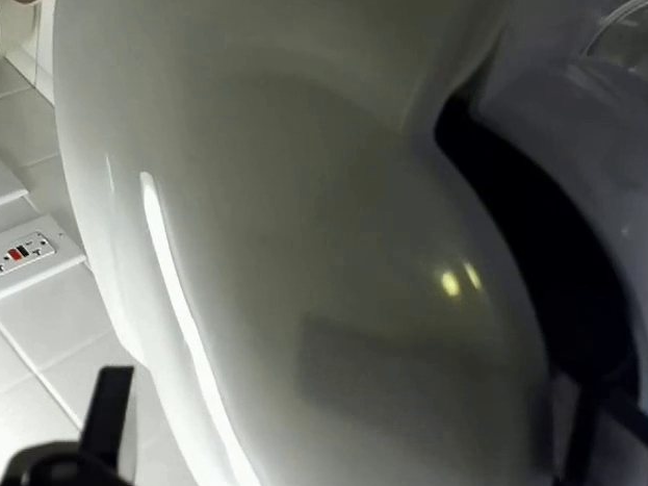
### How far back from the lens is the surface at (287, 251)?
Maybe 18.5 cm.

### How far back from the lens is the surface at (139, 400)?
Maybe 66.7 cm.

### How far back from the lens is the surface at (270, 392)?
Maybe 19.5 cm.

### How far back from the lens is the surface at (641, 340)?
Maybe 18.4 cm.

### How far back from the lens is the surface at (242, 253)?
Maybe 19.3 cm.

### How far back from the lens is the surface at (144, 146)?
Maybe 21.6 cm.

